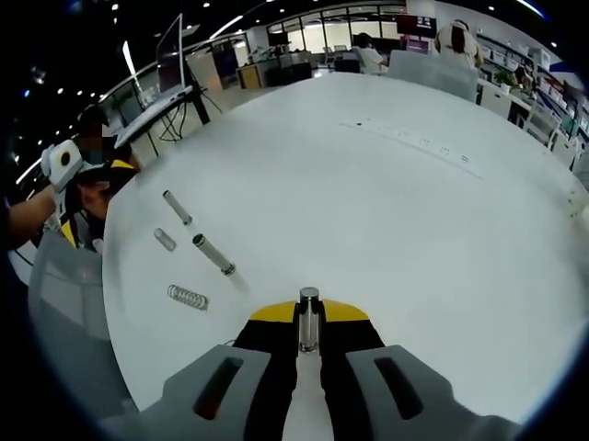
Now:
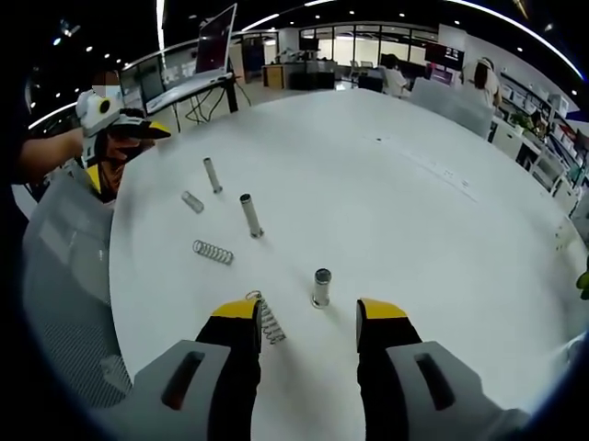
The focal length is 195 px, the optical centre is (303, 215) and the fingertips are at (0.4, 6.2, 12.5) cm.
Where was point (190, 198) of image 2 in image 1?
[162, 236]
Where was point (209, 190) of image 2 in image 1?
[179, 223]
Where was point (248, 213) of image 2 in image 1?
[209, 253]
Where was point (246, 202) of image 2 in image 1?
[200, 244]
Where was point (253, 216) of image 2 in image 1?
[217, 254]
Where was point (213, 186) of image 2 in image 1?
[181, 217]
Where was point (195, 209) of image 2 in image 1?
[168, 247]
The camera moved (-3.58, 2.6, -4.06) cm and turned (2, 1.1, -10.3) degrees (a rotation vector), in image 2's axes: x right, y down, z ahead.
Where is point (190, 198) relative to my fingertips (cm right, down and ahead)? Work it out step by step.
Same point in image 1: (162, 236)
Lens distortion: too large to triangulate
Estimated depth: about 26.3 cm
Right of the camera: about -17.4 cm
Down from the camera: about -2.6 cm
Offset = (right, down, depth) - fingertips = (-17.4, -2.6, 26.3) - (0.4, 6.2, 12.5) = (-17.8, -8.8, 13.8) cm
Between the fingers? no
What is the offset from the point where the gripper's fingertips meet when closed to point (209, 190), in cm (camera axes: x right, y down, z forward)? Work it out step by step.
Same point in image 1: (179, 223)
Lens distortion: too large to triangulate
Estimated depth: about 28.7 cm
Right of the camera: about -15.1 cm
Down from the camera: about -4.1 cm
Offset = (right, down, depth) - fingertips = (-15.1, -4.1, 28.7) - (0.4, 6.2, 12.5) = (-15.5, -10.3, 16.2) cm
Between the fingers? no
